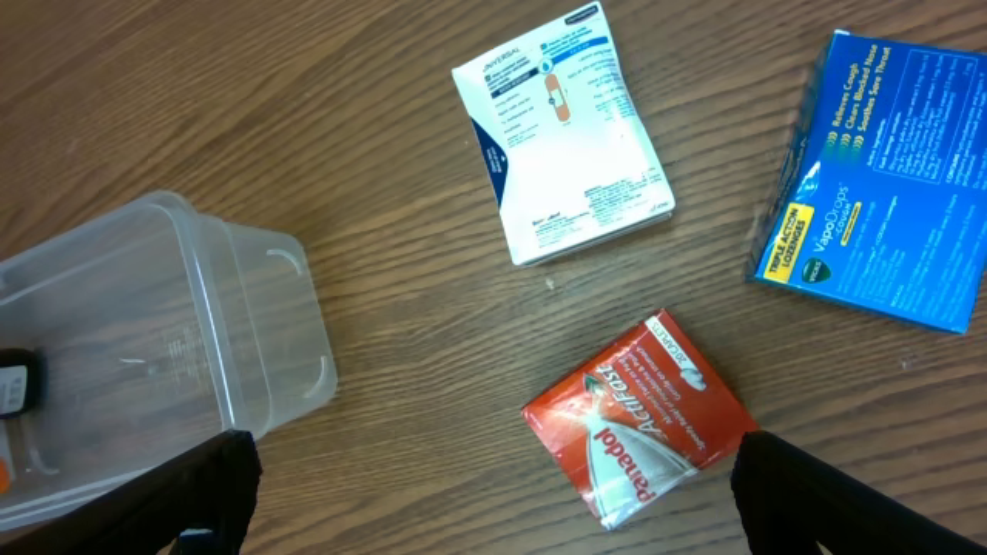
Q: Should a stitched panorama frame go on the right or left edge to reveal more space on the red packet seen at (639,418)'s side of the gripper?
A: right
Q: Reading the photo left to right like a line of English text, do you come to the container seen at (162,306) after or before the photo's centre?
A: before
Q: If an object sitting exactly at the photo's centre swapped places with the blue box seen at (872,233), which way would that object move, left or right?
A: right
